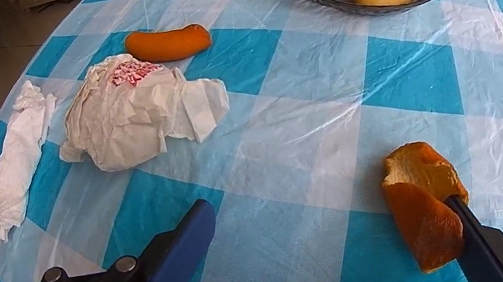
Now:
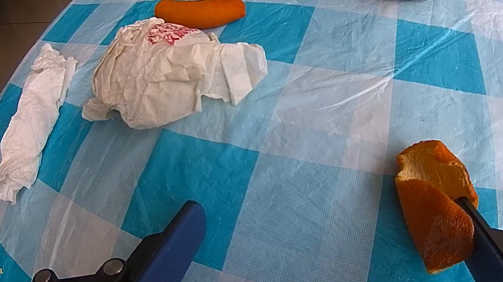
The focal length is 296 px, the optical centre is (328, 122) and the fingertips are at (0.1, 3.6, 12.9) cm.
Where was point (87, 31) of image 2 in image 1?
[66, 65]
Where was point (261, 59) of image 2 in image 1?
[222, 95]
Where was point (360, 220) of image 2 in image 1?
[325, 259]
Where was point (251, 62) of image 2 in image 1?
[213, 98]
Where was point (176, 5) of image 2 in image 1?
[144, 38]
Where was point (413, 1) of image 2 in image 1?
[385, 15]
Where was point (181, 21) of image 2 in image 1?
[149, 55]
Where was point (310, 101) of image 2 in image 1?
[274, 135]
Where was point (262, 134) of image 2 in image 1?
[227, 173]
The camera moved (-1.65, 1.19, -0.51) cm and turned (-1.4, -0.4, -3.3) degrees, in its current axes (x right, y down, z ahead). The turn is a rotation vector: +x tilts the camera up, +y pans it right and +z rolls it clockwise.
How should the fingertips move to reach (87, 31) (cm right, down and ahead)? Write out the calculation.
Match in image 1: (66, 65)
Lens distortion: too large to triangulate
Estimated depth: about 18.7 cm
Right of the camera: about -21.4 cm
Down from the camera: about -8.1 cm
Offset = (right, down, depth) - fingertips = (-21.4, -8.1, 18.7) - (0.1, 3.6, 12.9) = (-21.5, -11.7, 5.8) cm
Between the fingers? no
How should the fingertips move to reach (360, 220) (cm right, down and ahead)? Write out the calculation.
Match in image 1: (325, 259)
Lens distortion: significant, but it mostly cancels in the depth
With the camera's turn undone = (325, 259) rotated by (1.4, 0.4, 3.3) degrees = (319, 250)
Shift in x = 319 - 360 = -41 px
Pixels from centre = 319 - 328 = -9 px
Depth = (focal length * move right - pixels from centre * move ahead) / shift = (296 * (-1.65) - (-9) * (-0.51)) / (-41) = (-488.4 - 4.59) / (-41) = -492.99 / (-41) = 12.0 cm
Right of the camera: about 1.4 cm
Down from the camera: about 4.1 cm
Offset = (right, down, depth) - fingertips = (1.4, 4.1, 12.0) - (0.1, 3.6, 12.9) = (1.3, 0.5, -0.9) cm
Between the fingers? yes
